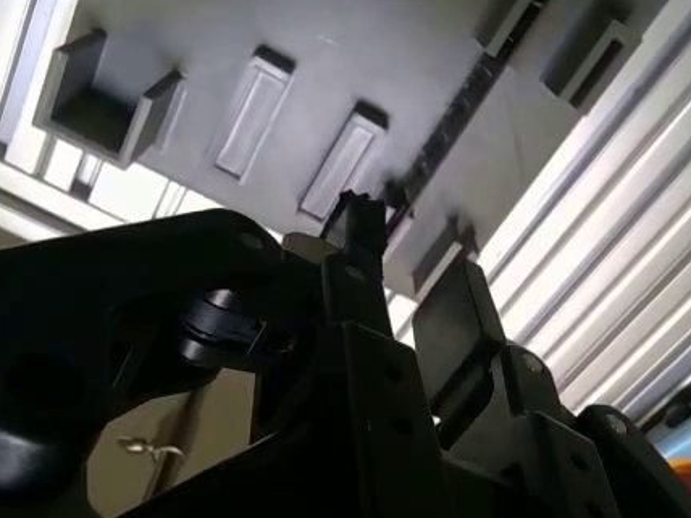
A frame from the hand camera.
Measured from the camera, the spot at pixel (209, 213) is 11 cm away.
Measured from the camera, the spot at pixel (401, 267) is 32 cm away.
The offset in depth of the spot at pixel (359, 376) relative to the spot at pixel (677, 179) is -21 cm.
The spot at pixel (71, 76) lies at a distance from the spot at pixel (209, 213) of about 18 cm.
